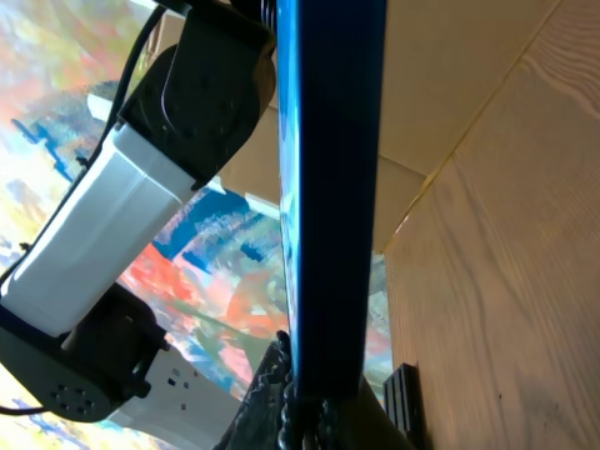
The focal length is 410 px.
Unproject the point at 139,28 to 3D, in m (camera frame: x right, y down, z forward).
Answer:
(-0.306, -0.375, 0.761)

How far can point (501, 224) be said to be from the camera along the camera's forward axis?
1.773 ft

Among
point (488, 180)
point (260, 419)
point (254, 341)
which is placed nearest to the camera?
point (260, 419)

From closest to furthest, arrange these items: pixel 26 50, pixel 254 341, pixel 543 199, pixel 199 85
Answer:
pixel 199 85, pixel 543 199, pixel 26 50, pixel 254 341

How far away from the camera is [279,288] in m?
1.063

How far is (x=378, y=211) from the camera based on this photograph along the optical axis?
89.7 centimetres

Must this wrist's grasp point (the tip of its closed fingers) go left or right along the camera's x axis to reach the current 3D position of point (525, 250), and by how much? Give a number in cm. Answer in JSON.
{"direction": "right", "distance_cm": 26.6}

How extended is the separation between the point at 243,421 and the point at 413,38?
0.753 meters

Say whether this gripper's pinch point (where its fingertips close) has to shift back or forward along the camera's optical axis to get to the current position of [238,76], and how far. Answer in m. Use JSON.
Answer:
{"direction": "forward", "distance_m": 0.094}

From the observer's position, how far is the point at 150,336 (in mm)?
356

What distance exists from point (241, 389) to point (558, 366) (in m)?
1.124

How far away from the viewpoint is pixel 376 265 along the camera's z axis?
3.209 ft

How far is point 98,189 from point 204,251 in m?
0.817

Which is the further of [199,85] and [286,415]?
[199,85]

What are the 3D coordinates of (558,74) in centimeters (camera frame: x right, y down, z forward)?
(35.2, -20.6, 55.3)

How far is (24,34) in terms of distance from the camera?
2.617ft

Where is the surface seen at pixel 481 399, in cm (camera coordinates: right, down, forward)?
(20.0, 19.2, 44.6)

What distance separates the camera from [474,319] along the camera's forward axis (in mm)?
515

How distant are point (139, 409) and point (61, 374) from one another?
69 mm

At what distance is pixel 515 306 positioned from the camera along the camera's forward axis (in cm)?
45.3

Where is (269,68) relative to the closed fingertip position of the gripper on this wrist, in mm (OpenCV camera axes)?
(-15, -120, 125)

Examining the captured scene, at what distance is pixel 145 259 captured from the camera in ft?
3.512

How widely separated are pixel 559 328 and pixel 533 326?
3.3 centimetres

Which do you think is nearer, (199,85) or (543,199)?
(199,85)

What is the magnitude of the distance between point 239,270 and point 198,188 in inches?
33.42

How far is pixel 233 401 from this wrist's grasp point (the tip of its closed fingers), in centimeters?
33.0

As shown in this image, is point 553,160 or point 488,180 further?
point 488,180
